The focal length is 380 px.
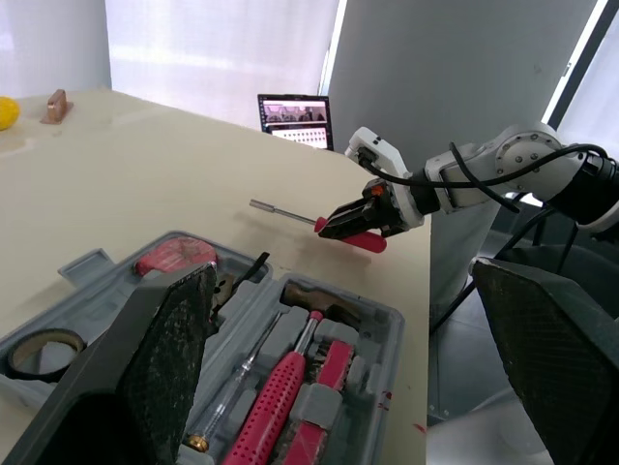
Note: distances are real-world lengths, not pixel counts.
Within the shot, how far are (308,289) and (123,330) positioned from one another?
27.9cm

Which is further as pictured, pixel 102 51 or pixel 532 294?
pixel 102 51

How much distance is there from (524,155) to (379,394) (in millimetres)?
242

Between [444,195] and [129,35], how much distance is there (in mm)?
922

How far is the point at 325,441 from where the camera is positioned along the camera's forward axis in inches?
8.69

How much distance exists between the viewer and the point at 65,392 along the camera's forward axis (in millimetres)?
56

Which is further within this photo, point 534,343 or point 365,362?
point 365,362

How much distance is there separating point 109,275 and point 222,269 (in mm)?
94

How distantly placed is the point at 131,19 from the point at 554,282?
110.7 centimetres

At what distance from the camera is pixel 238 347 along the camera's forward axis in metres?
0.268

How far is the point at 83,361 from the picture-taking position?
0.198 feet

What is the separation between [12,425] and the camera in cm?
20.5

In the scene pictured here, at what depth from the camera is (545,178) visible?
13.31 inches

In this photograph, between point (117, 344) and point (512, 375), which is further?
point (512, 375)

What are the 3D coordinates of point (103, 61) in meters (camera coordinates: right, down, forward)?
(-0.506, -0.419, 0.908)

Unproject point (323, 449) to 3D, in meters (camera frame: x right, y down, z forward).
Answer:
(0.006, 0.123, 0.216)

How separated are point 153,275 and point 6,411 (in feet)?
0.417

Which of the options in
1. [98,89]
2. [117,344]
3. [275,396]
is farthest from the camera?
[98,89]

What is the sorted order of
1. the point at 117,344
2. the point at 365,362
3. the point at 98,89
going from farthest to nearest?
the point at 98,89
the point at 365,362
the point at 117,344

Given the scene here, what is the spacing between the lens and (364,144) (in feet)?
1.256

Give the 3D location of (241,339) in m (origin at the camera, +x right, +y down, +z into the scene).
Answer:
(-0.051, 0.076, 0.274)

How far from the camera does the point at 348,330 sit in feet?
0.997

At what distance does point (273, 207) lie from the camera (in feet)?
1.586
